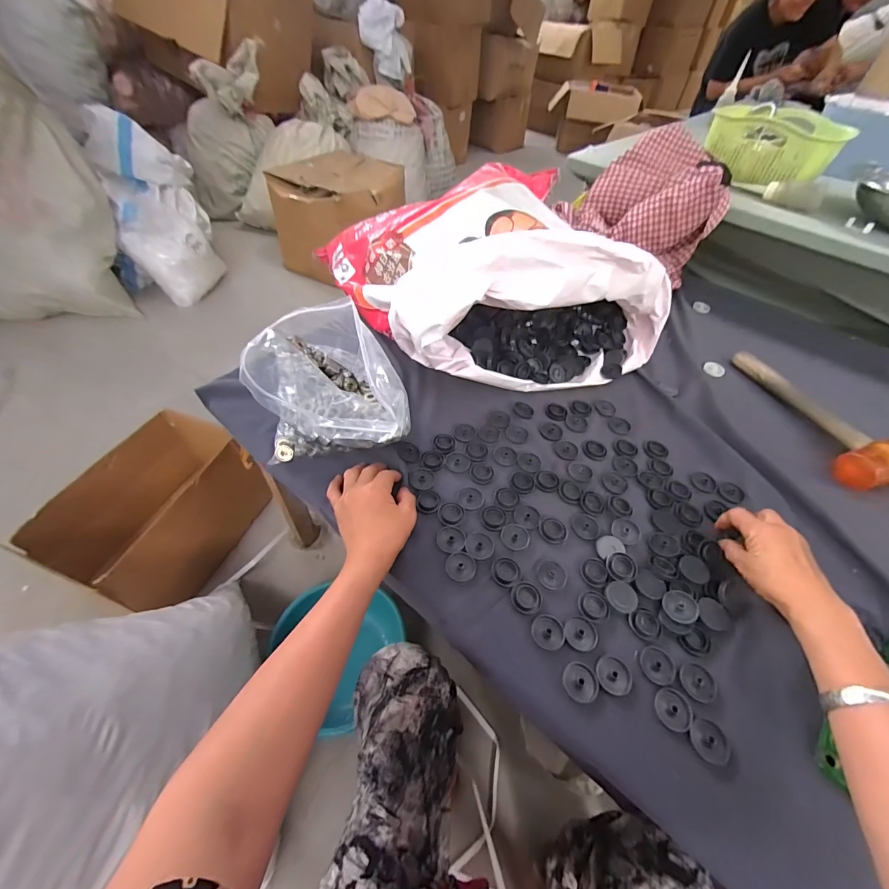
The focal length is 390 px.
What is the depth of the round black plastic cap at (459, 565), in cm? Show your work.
Endpoints: (445, 567), (476, 567)
Real size ≈ 3.5 cm
Apparent size = 476 - 445 = 31 px
Depth = focal length · real size / apparent size = 390 · 3.5 / 31 = 44.0 cm
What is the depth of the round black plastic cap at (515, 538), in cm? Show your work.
Endpoints: (500, 536), (530, 536)
Real size ≈ 3.6 cm
Apparent size = 530 - 500 = 30 px
Depth = focal length · real size / apparent size = 390 · 3.6 / 30 = 46.8 cm
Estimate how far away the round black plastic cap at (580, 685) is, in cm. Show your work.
Endpoints: (580, 662), (580, 704)
Real size ≈ 4.0 cm
Apparent size = 704 - 662 = 42 px
Depth = focal length · real size / apparent size = 390 · 4.0 / 42 = 37.1 cm
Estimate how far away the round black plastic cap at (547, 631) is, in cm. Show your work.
Endpoints: (547, 615), (547, 651)
Real size ≈ 3.7 cm
Apparent size = 651 - 615 = 36 px
Depth = focal length · real size / apparent size = 390 · 3.7 / 36 = 40.1 cm
